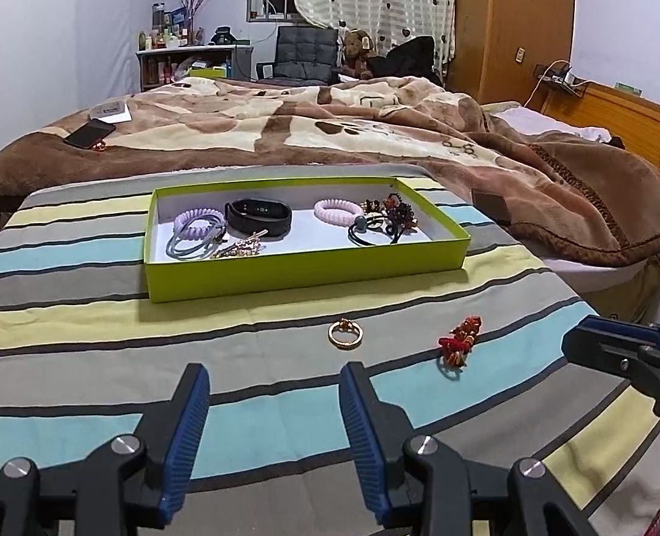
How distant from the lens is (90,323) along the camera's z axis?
0.732ft

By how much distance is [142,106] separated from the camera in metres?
0.974

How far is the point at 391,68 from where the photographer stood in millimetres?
2228

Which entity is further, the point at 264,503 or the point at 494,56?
the point at 494,56

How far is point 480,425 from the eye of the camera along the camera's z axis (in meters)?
0.200

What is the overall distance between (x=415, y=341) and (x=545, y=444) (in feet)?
0.384

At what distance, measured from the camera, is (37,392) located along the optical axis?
165 mm

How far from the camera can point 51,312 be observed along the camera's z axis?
0.223 meters

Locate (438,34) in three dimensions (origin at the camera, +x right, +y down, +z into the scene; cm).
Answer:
(83.4, -164.3, 224.4)

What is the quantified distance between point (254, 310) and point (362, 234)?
152 millimetres

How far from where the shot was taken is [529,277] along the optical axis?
1.138 feet

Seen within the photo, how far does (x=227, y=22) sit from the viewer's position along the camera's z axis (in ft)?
7.650

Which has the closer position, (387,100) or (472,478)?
(472,478)

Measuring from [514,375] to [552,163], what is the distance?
36.69 inches

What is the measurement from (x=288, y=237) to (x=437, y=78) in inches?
100.36

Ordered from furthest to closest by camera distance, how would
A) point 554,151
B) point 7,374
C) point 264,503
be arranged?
point 554,151 > point 7,374 > point 264,503

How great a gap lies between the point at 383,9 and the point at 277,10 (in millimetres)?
776

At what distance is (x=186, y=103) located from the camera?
1.095 meters

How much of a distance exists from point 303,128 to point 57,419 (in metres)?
0.919

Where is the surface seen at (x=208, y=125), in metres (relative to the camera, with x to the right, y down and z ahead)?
(-0.307, -0.375, 0.896)

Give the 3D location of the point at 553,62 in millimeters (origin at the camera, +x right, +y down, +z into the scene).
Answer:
(1309, -1137, 1618)

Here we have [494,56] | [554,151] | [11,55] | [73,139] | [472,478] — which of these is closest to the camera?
[472,478]

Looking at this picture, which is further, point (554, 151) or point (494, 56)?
point (494, 56)
